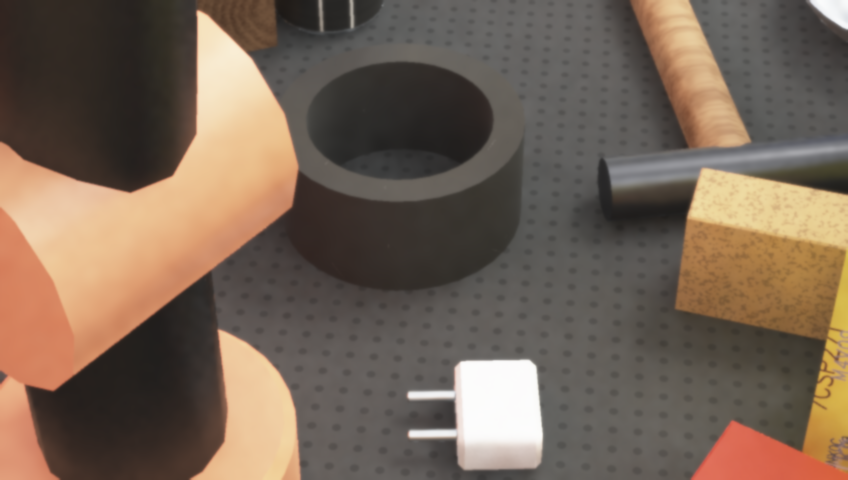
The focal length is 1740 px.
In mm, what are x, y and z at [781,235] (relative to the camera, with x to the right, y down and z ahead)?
(133, -2, 650)

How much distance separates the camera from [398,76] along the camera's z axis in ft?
2.419

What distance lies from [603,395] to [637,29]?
236 mm

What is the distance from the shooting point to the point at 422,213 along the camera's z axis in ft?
2.207

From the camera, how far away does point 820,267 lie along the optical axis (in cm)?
65.4

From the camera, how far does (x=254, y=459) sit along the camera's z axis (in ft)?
1.939

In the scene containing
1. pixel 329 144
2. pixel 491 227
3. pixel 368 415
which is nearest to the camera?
pixel 368 415

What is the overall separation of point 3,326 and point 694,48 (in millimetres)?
377

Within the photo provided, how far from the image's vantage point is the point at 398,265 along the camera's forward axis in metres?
0.691

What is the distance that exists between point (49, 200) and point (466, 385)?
8.36 inches

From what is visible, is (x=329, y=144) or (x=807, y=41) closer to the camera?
(x=329, y=144)

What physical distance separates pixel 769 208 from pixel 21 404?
285 millimetres

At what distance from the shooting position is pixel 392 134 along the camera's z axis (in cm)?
75.9

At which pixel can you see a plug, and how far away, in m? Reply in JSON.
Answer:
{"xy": [490, 415], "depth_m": 0.627}

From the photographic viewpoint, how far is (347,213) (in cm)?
67.7

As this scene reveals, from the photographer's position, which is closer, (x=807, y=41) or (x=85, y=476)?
(x=85, y=476)

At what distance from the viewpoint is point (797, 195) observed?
0.666 metres

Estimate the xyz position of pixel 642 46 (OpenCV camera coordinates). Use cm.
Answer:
(10.3, -9.1, 81.9)
